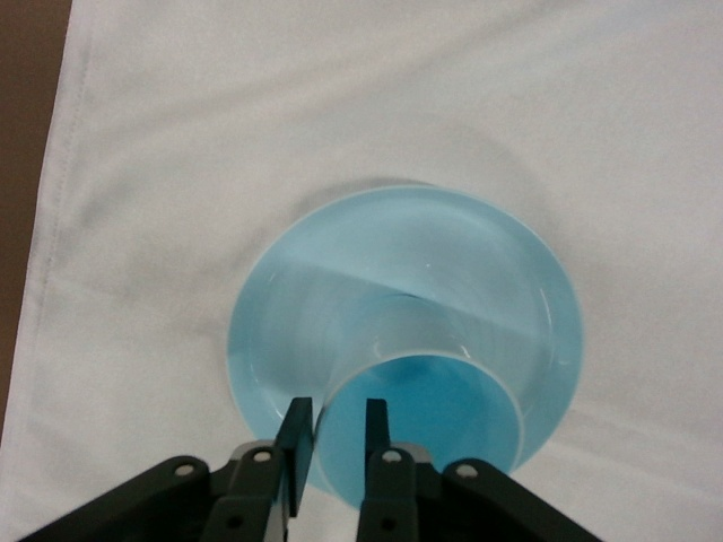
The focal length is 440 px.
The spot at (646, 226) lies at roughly 0.22 metres from the camera.
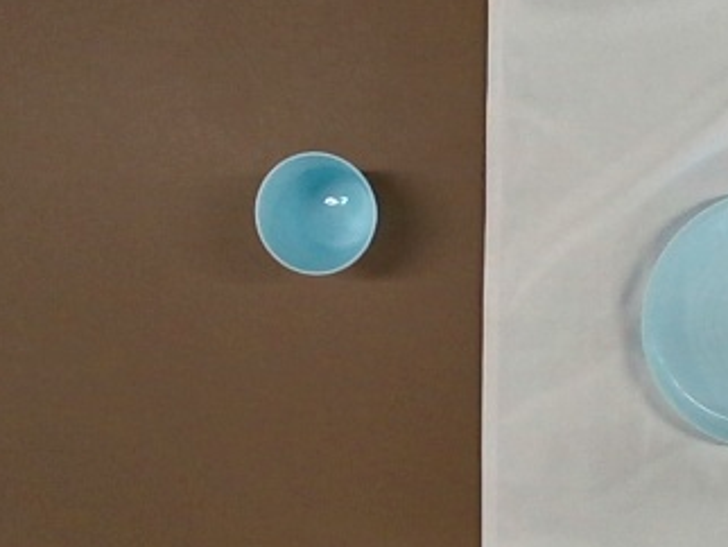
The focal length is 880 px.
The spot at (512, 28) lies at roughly 0.61 metres from the camera.
